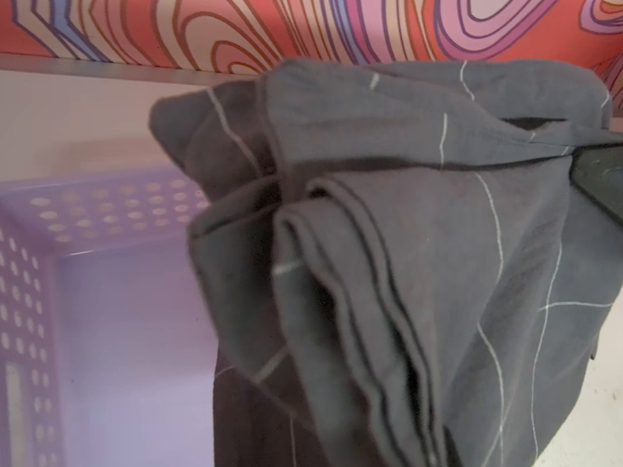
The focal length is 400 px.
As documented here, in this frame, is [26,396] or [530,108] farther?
[26,396]

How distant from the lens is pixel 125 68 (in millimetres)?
441

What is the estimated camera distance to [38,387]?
0.279 m

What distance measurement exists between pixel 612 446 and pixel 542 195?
36.9 cm

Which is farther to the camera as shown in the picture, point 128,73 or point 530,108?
point 128,73

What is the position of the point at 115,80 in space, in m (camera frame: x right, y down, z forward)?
(-0.171, -0.132, 0.418)

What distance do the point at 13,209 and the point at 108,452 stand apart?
153 mm

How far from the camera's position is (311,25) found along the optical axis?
0.429m

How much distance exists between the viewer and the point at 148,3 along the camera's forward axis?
40.0 cm

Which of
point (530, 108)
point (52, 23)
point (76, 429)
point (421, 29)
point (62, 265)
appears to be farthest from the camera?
point (421, 29)

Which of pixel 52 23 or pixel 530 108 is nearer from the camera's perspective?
pixel 530 108

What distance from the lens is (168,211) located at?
0.331 meters

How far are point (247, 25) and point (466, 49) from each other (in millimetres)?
265

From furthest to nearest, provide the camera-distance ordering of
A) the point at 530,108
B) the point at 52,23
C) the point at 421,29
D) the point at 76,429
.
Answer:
the point at 421,29
the point at 52,23
the point at 76,429
the point at 530,108

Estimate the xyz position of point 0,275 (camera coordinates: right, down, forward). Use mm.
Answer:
(-161, 21, 265)

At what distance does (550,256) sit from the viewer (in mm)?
154

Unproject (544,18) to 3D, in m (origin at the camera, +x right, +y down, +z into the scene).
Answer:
(0.296, -0.259, 0.443)

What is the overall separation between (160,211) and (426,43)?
0.345m

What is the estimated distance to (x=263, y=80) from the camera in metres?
0.090

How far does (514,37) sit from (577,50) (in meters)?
0.123

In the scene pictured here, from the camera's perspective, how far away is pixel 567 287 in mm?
172

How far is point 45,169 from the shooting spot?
0.371 metres

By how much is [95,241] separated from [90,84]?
153 mm
